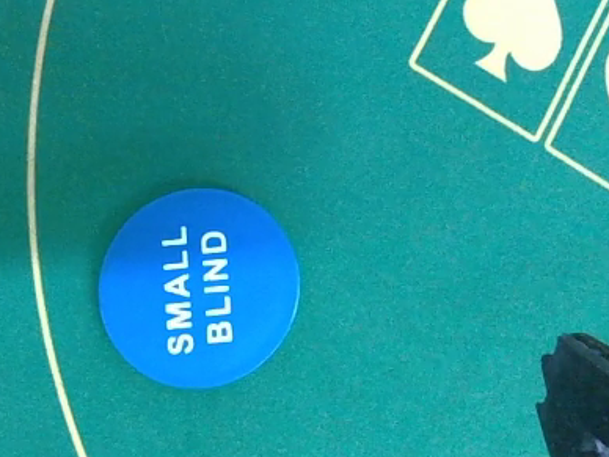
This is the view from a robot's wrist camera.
Lining my fingers up with the blue disc takes a sideways move of 0.013 metres to the left.
Looking down the gripper's axis, the fingertips are behind the blue disc by 0.050 metres.
